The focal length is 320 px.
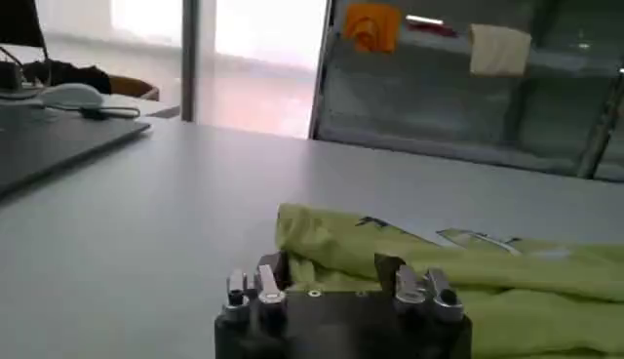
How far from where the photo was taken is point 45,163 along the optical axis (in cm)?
30.1

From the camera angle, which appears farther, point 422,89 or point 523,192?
point 422,89

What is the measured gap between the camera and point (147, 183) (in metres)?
0.32

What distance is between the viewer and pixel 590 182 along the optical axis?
64.3cm

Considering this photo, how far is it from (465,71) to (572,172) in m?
0.61

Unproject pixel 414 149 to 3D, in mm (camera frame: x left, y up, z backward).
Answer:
(-377, 125, -1191)

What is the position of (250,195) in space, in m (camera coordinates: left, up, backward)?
(0.066, -0.013, -0.336)

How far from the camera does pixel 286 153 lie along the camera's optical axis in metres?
0.52

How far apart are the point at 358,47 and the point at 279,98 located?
0.70 m

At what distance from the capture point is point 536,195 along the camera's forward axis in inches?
19.65

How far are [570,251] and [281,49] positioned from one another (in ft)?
5.20

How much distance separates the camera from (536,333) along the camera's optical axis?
0.618 feet

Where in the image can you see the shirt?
(458, 282)

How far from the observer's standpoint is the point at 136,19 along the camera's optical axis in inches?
64.88

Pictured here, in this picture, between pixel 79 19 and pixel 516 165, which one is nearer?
pixel 516 165

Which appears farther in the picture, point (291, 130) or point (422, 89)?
point (291, 130)

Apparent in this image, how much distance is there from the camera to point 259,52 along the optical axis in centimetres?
164.8

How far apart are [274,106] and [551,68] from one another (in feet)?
3.97
